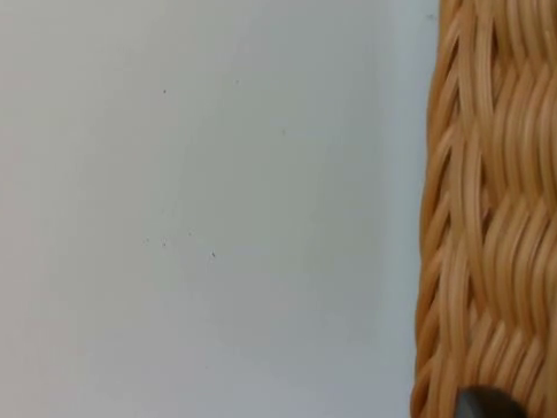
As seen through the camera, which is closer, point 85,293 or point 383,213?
point 85,293

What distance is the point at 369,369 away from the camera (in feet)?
1.093

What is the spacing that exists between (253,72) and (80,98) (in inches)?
3.05

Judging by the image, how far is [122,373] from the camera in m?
0.278

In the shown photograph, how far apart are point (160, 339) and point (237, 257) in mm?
48

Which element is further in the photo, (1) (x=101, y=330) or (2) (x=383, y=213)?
(2) (x=383, y=213)

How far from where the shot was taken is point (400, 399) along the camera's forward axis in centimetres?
34.0

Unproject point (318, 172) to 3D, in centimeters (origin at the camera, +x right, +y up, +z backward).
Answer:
(1.9, 1.7, -32.7)

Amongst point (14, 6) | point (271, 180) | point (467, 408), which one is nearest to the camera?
point (467, 408)

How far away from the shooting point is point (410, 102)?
0.354 m

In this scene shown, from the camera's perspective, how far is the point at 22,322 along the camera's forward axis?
26.3cm

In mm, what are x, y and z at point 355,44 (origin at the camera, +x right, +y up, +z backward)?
(37, 79, -341)

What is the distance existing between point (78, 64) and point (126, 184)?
0.050 meters

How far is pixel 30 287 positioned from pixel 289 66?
0.489ft

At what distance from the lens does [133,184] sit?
28.6cm

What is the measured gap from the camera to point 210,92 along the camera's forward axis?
30.5cm

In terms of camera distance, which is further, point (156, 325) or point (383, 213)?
point (383, 213)

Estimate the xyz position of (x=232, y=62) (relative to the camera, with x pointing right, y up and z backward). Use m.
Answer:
(-0.020, 0.064, -0.311)

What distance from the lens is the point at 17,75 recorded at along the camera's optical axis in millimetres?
269

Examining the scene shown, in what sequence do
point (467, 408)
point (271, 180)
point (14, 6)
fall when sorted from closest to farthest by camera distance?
1. point (467, 408)
2. point (14, 6)
3. point (271, 180)

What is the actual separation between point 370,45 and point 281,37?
0.049 meters

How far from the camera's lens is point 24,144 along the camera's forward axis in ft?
0.879

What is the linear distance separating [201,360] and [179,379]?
1.2cm
